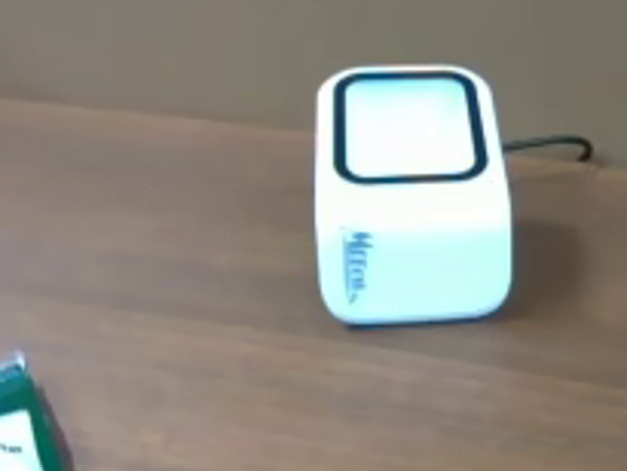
Relative to the point at (399, 175), the point at (582, 50) is further back by 126 millimetres.
The real-world distance between the point at (441, 194) and the point at (319, 448) is approximately 128 millimetres.
Straight-line distance, the point at (582, 50) to the point at (393, 1): 125 millimetres.
From the lens, the point at (393, 1) is about 630 millimetres away.
The distance from the camera to the point at (142, 123) is 723 millimetres.
The camera is separated from the point at (591, 157) by 623 millimetres.
Measured from the camera, the point at (319, 448) is 402 millimetres away.
